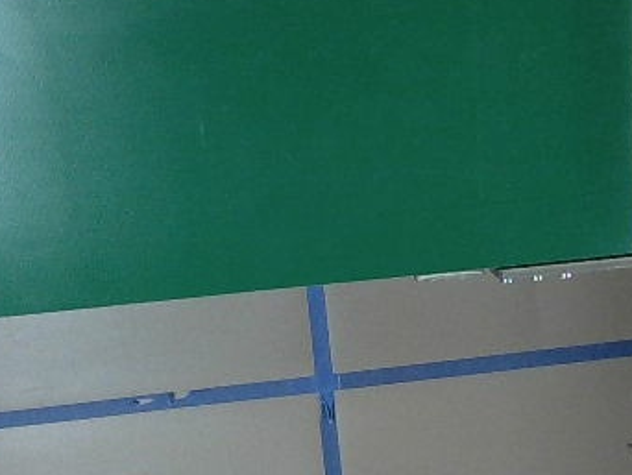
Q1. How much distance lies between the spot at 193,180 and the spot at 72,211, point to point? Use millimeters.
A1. 59 millimeters

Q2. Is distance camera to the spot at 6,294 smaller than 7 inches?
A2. No

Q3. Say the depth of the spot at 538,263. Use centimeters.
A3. 41.0 centimeters

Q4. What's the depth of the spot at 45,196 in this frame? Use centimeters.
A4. 40.4 centimeters

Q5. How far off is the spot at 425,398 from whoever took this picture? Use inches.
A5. 19.6 inches

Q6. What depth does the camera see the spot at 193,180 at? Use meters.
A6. 0.403 meters

